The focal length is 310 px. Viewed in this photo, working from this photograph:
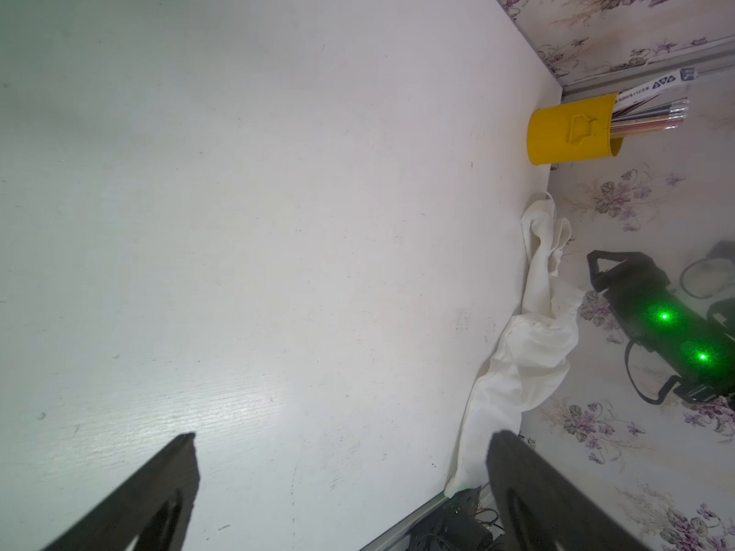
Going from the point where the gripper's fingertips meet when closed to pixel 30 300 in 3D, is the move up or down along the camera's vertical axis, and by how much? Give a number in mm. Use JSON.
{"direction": "up", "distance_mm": 36}

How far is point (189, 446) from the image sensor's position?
8.8cm

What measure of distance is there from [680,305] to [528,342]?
241 millimetres

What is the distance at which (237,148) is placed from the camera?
0.740 feet

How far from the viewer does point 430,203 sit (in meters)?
0.395

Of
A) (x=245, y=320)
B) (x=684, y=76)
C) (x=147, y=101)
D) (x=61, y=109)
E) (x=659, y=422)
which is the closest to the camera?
(x=61, y=109)

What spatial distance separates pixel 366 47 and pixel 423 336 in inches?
12.65

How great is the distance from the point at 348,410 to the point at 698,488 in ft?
2.235

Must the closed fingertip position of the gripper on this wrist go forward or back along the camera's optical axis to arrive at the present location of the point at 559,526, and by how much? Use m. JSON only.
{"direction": "back", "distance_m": 0.027}

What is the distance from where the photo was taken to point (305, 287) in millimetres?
284

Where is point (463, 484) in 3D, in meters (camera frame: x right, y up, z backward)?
(0.166, -0.343, -0.555)

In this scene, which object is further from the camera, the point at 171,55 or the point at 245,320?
the point at 245,320

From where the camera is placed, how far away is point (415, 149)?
36.2cm

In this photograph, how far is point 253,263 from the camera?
24.6 cm

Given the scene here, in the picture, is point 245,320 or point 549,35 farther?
point 549,35

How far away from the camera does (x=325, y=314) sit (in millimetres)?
304

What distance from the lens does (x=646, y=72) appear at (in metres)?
0.612

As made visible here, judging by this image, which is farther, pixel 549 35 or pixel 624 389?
pixel 624 389

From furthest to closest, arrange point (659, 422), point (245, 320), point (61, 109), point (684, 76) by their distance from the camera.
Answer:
point (659, 422)
point (684, 76)
point (245, 320)
point (61, 109)

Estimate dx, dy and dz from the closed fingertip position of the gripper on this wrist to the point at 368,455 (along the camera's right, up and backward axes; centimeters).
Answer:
(0.6, -15.6, -28.4)

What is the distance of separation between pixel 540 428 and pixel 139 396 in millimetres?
827

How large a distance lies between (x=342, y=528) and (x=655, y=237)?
73.1 cm

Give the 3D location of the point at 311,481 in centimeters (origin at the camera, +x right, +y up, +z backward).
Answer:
(-6.0, -20.3, -32.3)

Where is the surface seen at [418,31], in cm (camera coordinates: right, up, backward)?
(5.5, 25.2, -34.1)

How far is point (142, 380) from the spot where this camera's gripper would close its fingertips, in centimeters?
18.7

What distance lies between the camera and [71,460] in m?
0.184

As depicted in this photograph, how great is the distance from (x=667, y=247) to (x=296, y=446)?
74.0 centimetres
